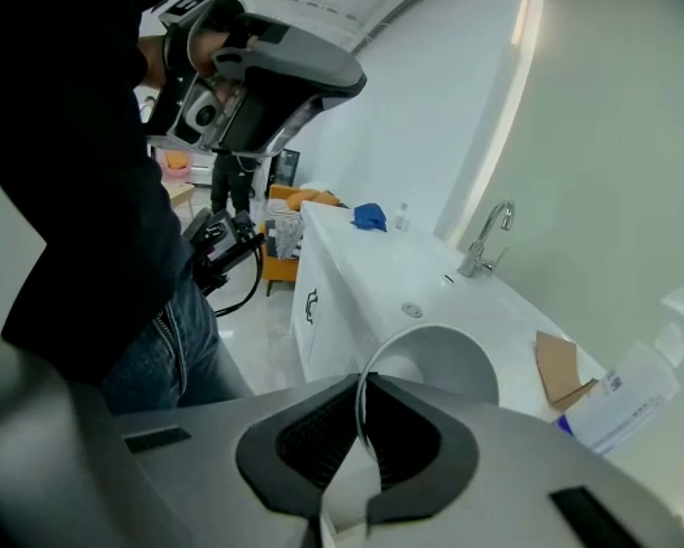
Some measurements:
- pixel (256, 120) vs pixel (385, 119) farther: Pixel (385, 119)
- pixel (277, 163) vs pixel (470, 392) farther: Pixel (277, 163)
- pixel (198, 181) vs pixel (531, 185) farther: Pixel (198, 181)
